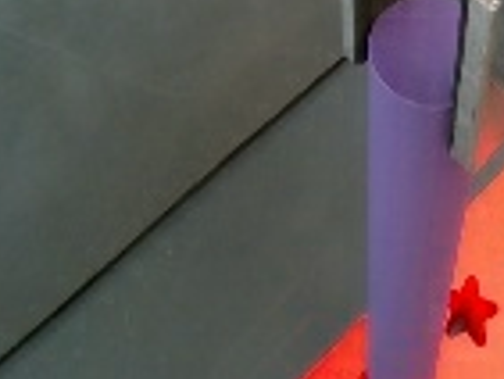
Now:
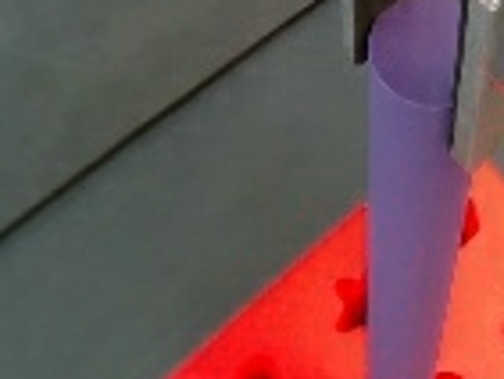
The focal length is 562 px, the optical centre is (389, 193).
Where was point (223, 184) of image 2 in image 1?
[317, 198]
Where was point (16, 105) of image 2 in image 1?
[133, 134]
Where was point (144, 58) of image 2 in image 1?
[241, 83]
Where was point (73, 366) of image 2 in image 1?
[197, 371]
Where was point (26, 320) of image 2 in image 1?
[151, 329]
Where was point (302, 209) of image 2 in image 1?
hidden
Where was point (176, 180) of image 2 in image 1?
[275, 196]
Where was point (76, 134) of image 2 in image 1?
[185, 156]
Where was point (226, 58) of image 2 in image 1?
[312, 78]
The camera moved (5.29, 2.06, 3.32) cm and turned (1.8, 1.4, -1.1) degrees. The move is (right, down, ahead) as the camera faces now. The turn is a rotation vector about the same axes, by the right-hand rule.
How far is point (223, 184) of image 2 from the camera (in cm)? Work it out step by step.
Same point in image 1: (317, 198)
Lens distortion: small
Corrected for the turn = (317, 198) rotated by (-1.8, -1.4, 1.1) degrees = (303, 214)
Disparity in x = 303 - 223 = 80 px
Pixels from centre = 303 - 389 = -86 px
Depth = (focal length · move right - pixels from centre · move ahead) / disparity = (562 · 5.29 - (-86) · 3.32) / 80 = (2972.98 - (-285.52)) / 80 = 3258.5 / 80 = 40.7 cm
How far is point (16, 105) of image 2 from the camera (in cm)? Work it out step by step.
Same point in image 1: (133, 134)
Lens distortion: small, but non-square pixels can throw off triangulation
Depth by eye ≈ 37.0 cm
